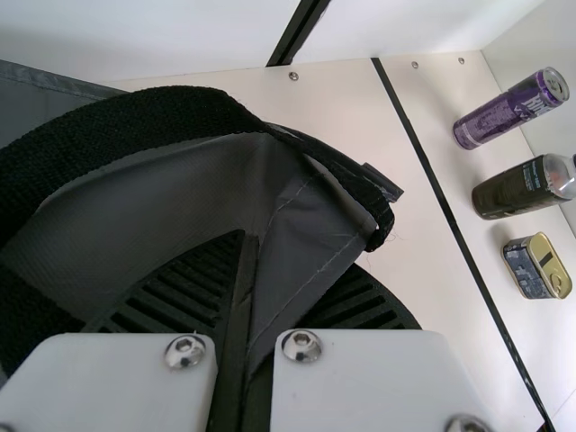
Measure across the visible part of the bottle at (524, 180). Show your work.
True size ≈ 6.9 cm
Edges: (520, 164), (532, 210)
Size in the image = √((532 − 520)² + (210 − 164)²) = 48 px
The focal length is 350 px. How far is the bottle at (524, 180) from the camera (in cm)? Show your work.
Depth = focal length × true size ÷ size in the image = 350 × 6.9 ÷ 48 = 50.3 cm
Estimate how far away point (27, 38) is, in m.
0.295
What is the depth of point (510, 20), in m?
0.645
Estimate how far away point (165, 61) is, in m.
0.388
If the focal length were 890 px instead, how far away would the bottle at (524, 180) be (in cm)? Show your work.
Depth = focal length × true size ÷ size in the image = 890 × 6.9 ÷ 48 = 127.9 cm
